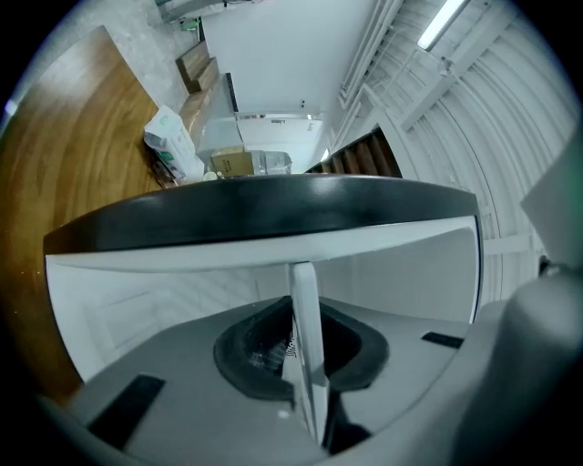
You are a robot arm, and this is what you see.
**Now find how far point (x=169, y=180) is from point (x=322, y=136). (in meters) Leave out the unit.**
4.12

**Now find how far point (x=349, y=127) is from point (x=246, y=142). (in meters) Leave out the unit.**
2.57

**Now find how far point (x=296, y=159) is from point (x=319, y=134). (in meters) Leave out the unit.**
1.16

